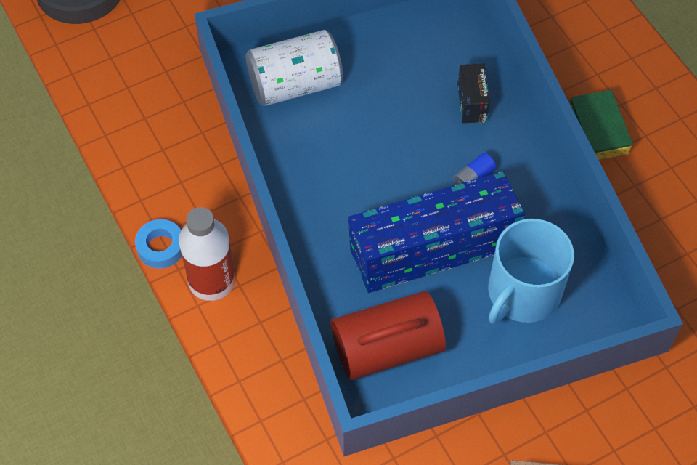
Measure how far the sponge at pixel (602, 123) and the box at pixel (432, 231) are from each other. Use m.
~0.30 metres

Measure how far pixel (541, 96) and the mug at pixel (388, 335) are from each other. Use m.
~0.42 metres

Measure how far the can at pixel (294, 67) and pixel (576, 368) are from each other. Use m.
~0.51 metres

